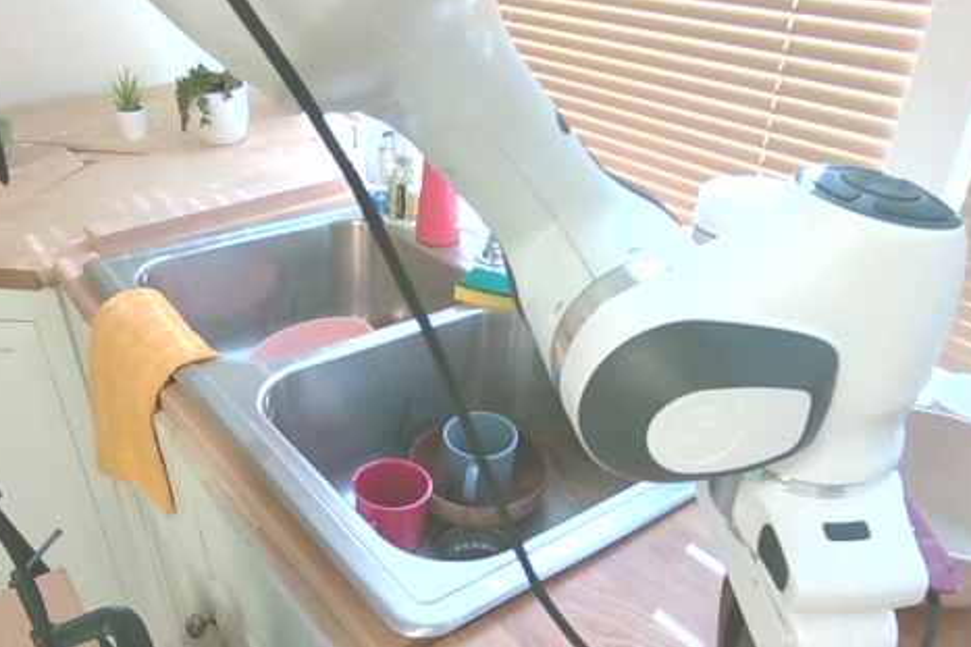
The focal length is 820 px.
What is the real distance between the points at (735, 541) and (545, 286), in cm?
20.4
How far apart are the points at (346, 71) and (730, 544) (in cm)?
36.4
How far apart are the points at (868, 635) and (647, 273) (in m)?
0.20
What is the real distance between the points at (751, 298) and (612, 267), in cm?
6.4
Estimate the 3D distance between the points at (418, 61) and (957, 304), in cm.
24.5
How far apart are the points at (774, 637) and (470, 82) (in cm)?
31.5
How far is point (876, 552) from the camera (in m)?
0.38
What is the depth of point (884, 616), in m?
0.39
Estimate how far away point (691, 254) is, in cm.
35.0
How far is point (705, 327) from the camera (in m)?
0.33
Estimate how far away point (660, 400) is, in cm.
33.0
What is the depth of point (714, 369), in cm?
32.5
